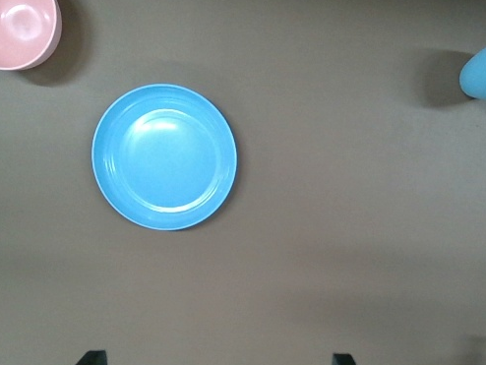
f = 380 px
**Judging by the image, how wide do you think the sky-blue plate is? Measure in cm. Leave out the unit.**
20.1

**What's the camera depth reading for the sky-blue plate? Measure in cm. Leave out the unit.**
54.1

